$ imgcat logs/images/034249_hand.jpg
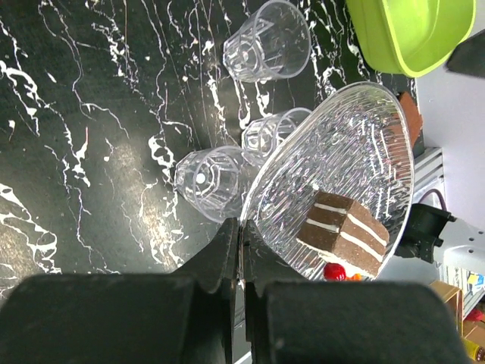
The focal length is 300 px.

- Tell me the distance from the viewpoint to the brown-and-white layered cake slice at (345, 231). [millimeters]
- 162 millimeters
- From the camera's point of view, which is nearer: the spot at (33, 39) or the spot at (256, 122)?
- The spot at (33, 39)
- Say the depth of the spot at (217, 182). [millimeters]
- 402 millimeters
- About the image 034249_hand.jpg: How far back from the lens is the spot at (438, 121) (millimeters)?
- 702 millimeters
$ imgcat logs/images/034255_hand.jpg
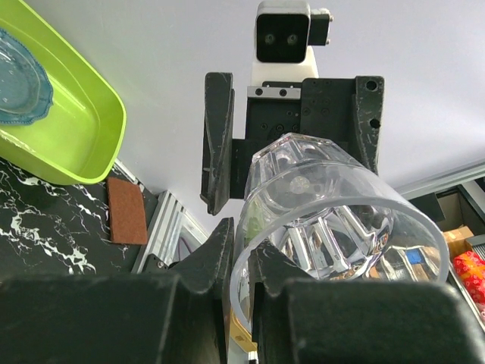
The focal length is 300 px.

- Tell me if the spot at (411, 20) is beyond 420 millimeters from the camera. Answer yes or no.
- Yes
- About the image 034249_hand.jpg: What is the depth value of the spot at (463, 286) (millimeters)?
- 889 millimeters
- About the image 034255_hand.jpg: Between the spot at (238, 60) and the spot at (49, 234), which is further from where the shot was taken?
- The spot at (238, 60)
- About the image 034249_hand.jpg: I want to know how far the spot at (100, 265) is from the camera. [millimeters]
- 343 millimeters
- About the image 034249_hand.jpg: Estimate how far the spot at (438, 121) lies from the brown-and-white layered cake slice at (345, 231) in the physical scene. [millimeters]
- 702 millimeters
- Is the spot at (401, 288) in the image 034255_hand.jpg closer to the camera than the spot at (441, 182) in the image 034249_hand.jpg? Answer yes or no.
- Yes
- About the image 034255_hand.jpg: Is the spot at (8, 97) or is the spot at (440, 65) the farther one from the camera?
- The spot at (440, 65)
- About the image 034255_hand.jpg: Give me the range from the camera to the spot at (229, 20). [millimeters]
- 580 millimeters
